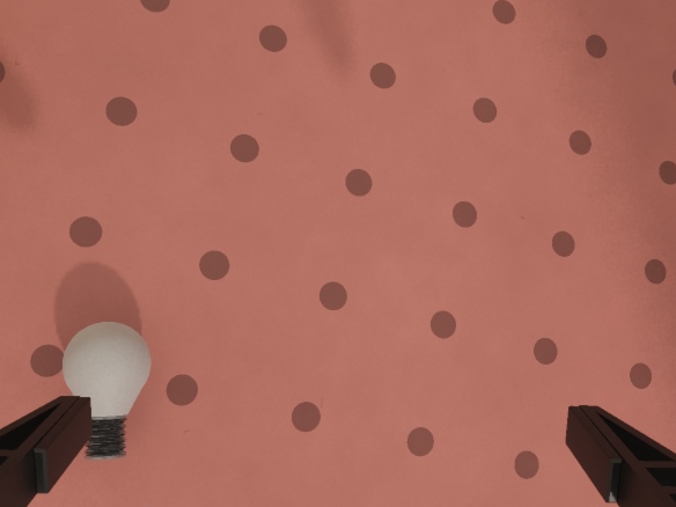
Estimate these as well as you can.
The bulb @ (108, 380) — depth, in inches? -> 8.0in or so.
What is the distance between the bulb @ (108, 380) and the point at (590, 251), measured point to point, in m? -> Roughly 0.179m.
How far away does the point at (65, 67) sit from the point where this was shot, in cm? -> 23.5cm or so.
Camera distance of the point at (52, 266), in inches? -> Approximately 8.9in.
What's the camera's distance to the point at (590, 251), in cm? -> It's roughly 27.5cm from the lens.
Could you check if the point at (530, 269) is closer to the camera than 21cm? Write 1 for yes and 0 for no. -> 0
